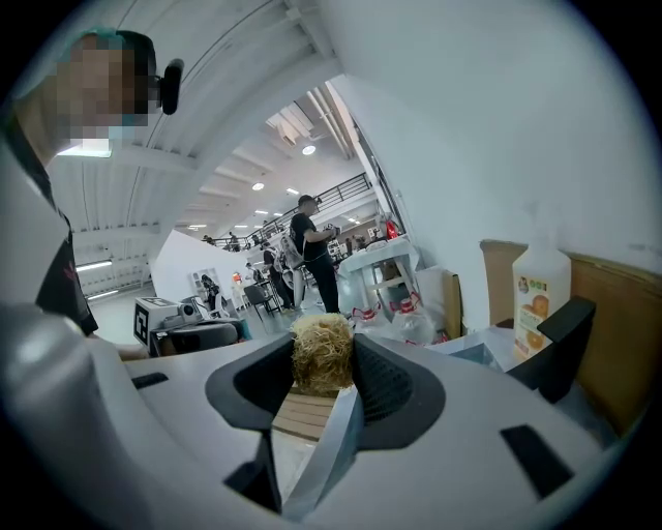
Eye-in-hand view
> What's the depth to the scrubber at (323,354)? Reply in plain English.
0.3 feet.
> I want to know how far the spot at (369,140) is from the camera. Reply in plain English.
The spot at (369,140) sits about 6.3 feet away.
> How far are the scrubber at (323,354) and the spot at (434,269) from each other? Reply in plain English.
About 3.9 feet, straight-line.
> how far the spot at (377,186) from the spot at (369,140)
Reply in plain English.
Around 12.6 feet.
